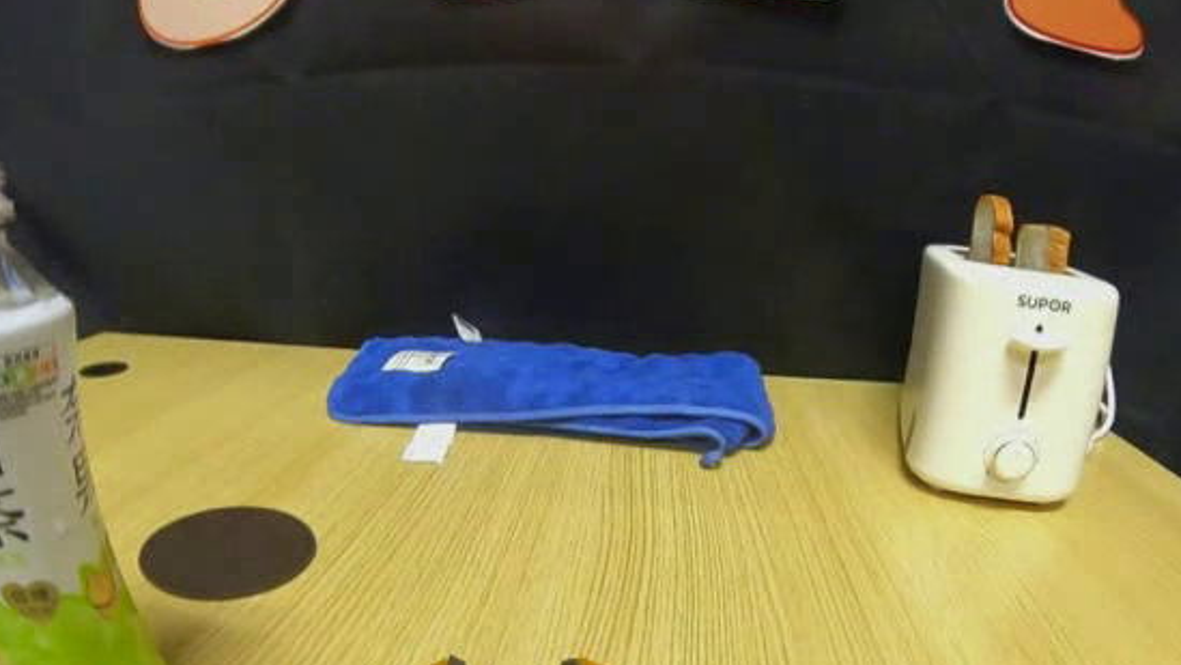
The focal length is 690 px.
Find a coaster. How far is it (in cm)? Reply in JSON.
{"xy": [224, 552], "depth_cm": 33.1}
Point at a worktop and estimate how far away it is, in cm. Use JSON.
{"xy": [949, 651], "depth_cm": 22.5}
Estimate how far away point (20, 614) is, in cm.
14.7
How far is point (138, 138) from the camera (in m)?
0.70
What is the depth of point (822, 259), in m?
0.55
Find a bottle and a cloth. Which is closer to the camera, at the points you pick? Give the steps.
Bottle: at (7, 480), depth ≈ 13.5 cm
Cloth: at (553, 390), depth ≈ 51.9 cm
Comparison: 13.5 < 51.9
Answer: bottle
